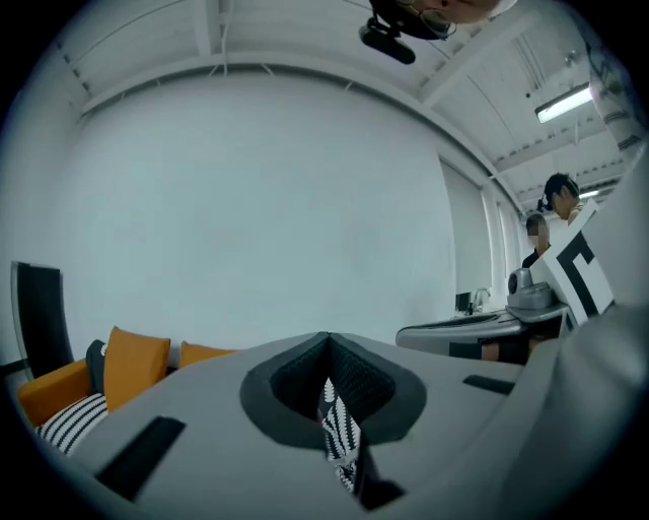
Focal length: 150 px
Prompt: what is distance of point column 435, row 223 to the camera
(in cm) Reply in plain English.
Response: The depth is 98.4 centimetres.

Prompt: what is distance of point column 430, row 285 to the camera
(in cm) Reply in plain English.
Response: The depth is 91.6 centimetres.

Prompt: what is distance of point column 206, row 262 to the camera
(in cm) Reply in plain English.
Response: The depth is 56.9 centimetres.

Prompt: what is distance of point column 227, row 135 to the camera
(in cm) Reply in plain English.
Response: The depth is 62.6 centimetres.

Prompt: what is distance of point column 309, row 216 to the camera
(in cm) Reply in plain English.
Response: The depth is 71.9 centimetres.

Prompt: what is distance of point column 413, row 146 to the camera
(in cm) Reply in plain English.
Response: The depth is 101.5 centimetres.

